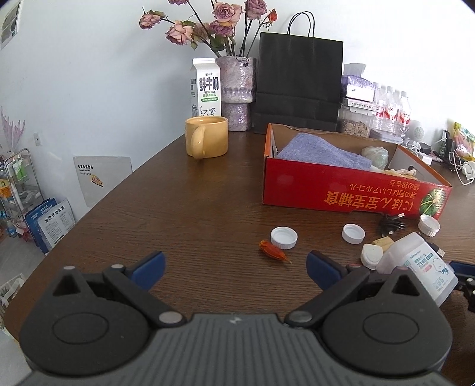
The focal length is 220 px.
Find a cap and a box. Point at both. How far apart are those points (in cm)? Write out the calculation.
Cap: pixel (282, 236), depth ≈ 24.2 cm
Box: pixel (205, 73), depth ≈ 54.9 cm
Difference across the image ≈ 41.8 cm
Depth difference = 54.9 - 24.2 = 30.7 cm
Total distance = √(difference across the image² + depth difference²) = √(41.8² + 30.7²) = 51.9 cm
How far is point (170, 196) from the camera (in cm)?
33.5
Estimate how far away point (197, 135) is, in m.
0.41
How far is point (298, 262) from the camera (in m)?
0.22
